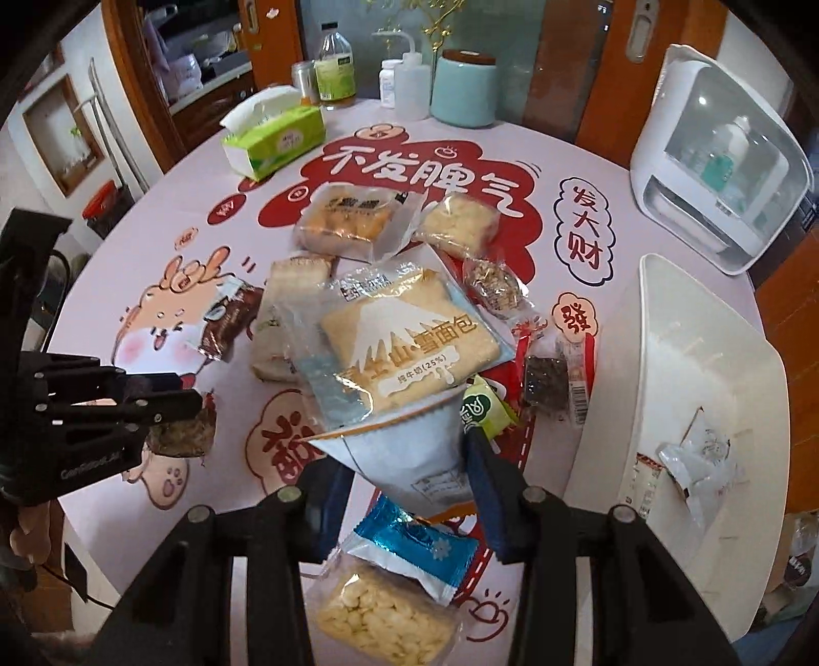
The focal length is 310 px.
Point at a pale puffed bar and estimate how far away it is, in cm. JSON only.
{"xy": [461, 226], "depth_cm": 26.7}
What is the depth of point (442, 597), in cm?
15.2
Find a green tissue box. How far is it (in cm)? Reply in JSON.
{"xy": [277, 139], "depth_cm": 32.6}
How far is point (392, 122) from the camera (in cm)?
42.8
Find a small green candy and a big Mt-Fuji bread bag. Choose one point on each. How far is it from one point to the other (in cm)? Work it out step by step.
Small green candy: at (484, 410), depth ~ 20.8 cm
Big Mt-Fuji bread bag: at (405, 344), depth ~ 21.8 cm
Gap across the image ~ 7.1 cm
Depth gap = 21.8 - 20.8 = 1.0 cm
Straight-line distance = sqrt(gap across the image**2 + depth gap**2) = sqrt(7.1**2 + 1.0**2) = 7.2 cm
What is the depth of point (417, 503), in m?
0.11
